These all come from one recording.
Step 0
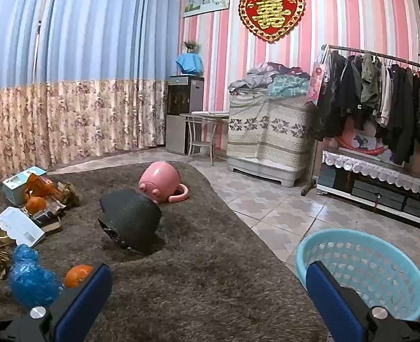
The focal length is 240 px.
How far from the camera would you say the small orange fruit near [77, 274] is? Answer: 0.22 metres
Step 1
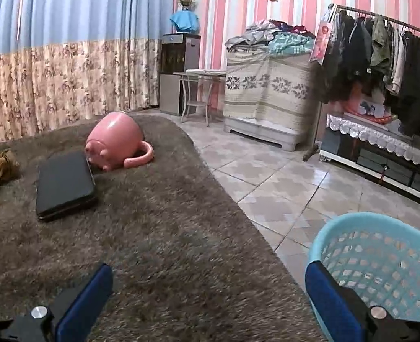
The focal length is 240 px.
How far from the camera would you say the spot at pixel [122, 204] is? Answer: 0.25 metres
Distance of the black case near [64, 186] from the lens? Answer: 0.25 metres
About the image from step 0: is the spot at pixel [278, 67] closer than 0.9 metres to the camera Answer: no
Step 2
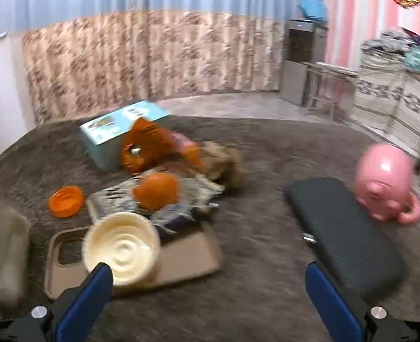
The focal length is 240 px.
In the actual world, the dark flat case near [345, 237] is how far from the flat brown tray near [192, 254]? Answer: 0.14 metres
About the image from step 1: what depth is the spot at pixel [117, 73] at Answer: 2.43 metres
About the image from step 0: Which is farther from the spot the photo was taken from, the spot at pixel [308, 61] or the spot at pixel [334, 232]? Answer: the spot at pixel [308, 61]
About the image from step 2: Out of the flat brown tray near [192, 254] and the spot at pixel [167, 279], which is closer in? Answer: the spot at pixel [167, 279]
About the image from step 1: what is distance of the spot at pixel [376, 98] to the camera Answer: 1.62 metres
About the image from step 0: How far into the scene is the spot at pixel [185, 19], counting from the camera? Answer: 2.91 metres
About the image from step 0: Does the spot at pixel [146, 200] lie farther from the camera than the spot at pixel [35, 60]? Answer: no
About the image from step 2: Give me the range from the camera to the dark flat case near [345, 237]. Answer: 0.18 metres
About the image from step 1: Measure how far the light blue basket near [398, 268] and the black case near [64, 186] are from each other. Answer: 0.48 metres
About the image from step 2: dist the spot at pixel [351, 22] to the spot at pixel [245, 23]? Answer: 1.18 metres
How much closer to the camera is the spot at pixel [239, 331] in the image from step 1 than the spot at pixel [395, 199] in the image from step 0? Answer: 1.39 metres
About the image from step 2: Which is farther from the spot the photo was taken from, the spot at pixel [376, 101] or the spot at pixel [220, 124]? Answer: the spot at pixel [376, 101]
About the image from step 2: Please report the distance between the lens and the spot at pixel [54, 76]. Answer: 1.65 metres
